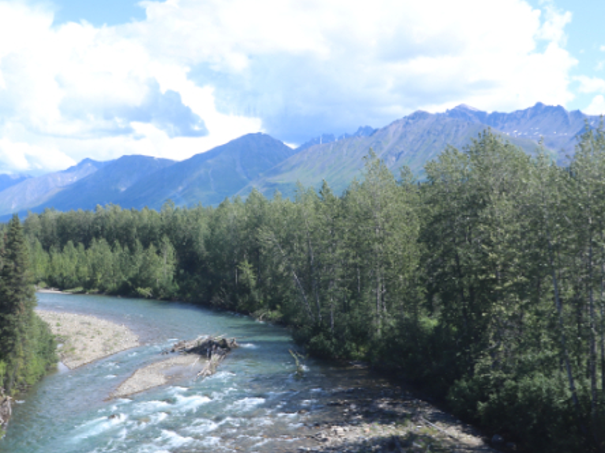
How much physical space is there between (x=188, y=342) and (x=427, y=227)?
30.9 m

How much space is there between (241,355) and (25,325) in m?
20.5

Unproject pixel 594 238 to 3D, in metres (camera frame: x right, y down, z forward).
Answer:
(13.38, 0.57, 22.25)

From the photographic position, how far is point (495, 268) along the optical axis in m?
30.6

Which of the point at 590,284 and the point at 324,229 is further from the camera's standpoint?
the point at 324,229

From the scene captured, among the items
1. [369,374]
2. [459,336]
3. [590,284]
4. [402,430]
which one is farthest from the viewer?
[369,374]

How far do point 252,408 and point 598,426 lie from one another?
69.0ft

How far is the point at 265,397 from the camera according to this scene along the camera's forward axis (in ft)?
119

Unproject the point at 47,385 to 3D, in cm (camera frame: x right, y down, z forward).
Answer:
(-2272, 1419, 4176)

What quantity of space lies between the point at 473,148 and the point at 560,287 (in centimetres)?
1253

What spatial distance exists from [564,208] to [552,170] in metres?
3.39

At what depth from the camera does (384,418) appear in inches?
1208

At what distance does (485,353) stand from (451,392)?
357 cm

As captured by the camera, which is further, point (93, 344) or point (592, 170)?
point (93, 344)

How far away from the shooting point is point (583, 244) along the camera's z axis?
75.1ft

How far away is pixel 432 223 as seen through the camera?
35591mm

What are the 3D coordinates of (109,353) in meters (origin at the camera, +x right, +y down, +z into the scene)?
(-21.81, 14.35, 53.32)

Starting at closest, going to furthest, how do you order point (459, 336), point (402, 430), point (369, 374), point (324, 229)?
point (402, 430)
point (459, 336)
point (369, 374)
point (324, 229)

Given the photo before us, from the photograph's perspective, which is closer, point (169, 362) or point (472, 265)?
point (472, 265)

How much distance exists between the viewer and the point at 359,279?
51.1 metres

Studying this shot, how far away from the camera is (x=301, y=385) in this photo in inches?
1526

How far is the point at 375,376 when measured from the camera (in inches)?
1615

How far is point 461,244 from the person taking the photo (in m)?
33.8
